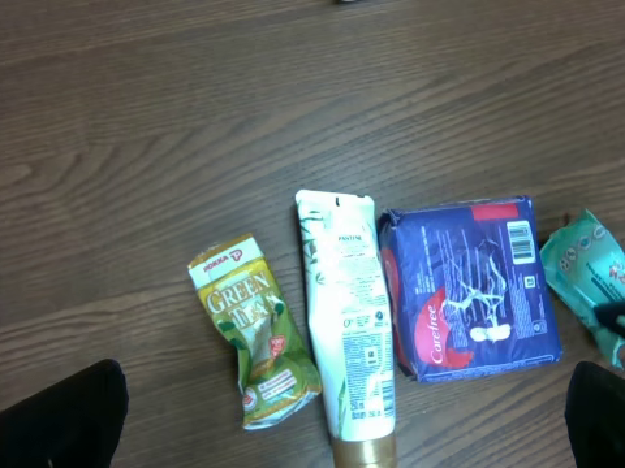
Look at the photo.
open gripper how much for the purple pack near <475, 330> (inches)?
4.6
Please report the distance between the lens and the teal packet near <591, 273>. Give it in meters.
0.331
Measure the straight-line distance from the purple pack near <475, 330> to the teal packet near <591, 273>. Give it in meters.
0.110
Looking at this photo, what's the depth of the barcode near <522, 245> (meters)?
0.320
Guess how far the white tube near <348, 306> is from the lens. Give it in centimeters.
31.8
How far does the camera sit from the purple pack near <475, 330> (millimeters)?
306
